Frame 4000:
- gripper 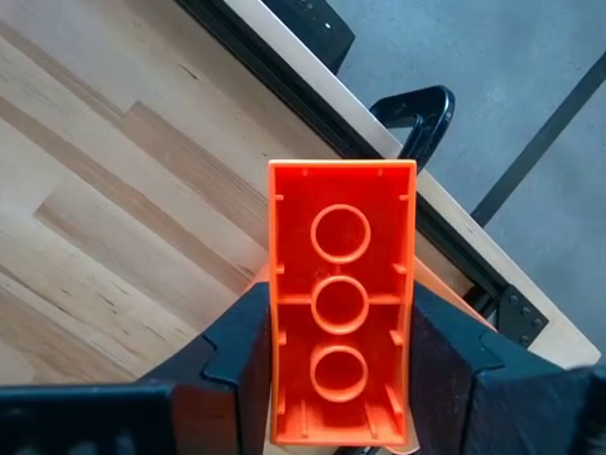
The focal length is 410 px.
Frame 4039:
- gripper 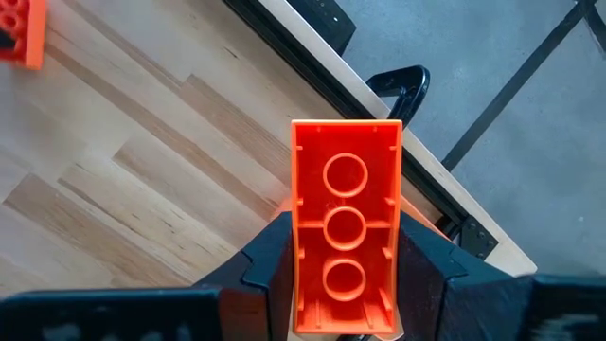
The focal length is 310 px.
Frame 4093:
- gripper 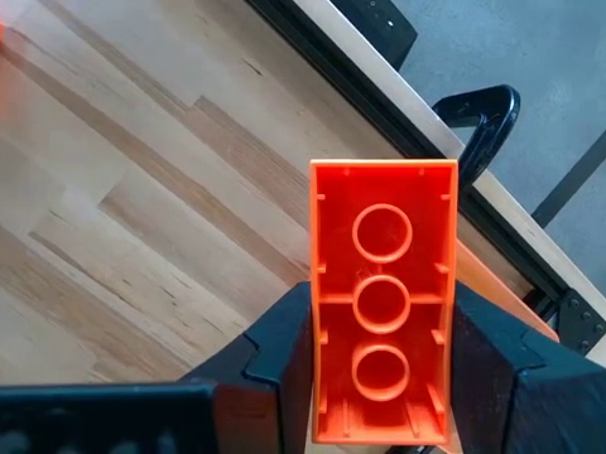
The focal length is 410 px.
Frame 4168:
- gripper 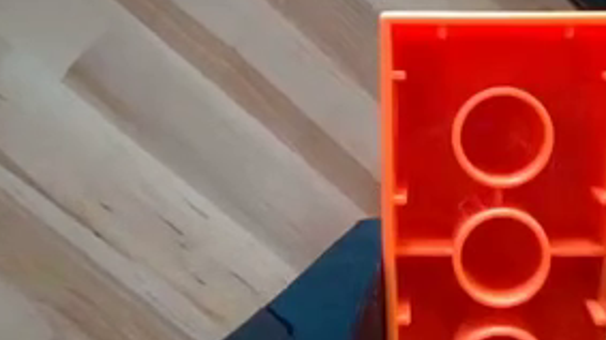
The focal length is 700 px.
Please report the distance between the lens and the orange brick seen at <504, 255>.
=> 3.5 inches
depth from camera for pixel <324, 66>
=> 12.8 inches
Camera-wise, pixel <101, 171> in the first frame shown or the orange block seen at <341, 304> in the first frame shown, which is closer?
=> the orange block seen at <341, 304> in the first frame shown
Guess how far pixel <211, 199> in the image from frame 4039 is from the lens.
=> 12.8 inches
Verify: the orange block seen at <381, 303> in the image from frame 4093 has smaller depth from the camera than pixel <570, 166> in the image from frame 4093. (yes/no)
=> yes
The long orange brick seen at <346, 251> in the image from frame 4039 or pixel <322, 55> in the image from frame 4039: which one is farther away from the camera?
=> pixel <322, 55> in the image from frame 4039
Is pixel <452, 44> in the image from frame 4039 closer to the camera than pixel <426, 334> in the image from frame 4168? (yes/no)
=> no
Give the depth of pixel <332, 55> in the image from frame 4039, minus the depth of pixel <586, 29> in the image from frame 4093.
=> -35.8 inches
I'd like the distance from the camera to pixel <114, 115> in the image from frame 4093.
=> 12.0 inches
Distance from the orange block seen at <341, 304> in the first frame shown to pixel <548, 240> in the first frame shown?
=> 65.5 inches
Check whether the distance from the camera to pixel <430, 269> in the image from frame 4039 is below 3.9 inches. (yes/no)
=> yes
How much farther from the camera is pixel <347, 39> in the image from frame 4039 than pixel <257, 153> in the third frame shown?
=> 14.2 inches
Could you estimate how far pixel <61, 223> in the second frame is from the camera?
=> 11.6 inches
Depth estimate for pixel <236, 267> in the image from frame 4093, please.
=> 13.3 inches
